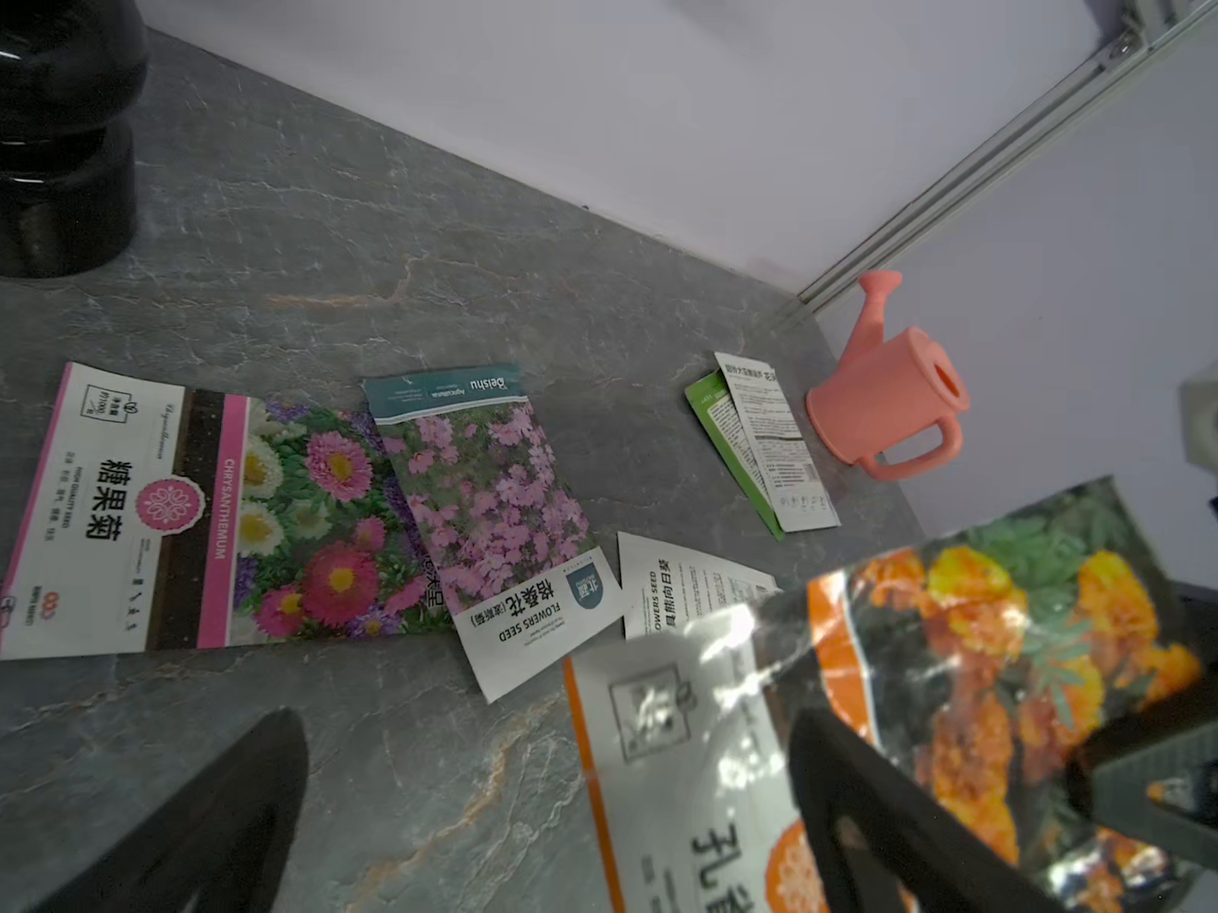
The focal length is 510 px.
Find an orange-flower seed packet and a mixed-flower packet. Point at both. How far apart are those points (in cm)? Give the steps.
Orange-flower seed packet: at (906, 672), depth: about 11.6 cm
Mixed-flower packet: at (196, 513), depth: about 22.2 cm
Offset across the image: about 23.2 cm
Depth offset = 22.2 - 11.6 = 10.6 cm
Straight-line distance = sqrt(offset across the image^2 + depth offset^2) = sqrt(23.2^2 + 10.6^2) = 25.5 cm
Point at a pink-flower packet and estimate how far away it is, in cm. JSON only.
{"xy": [488, 507], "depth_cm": 30.1}
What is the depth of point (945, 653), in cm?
11.8
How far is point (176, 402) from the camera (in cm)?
23.8
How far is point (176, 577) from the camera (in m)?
0.209
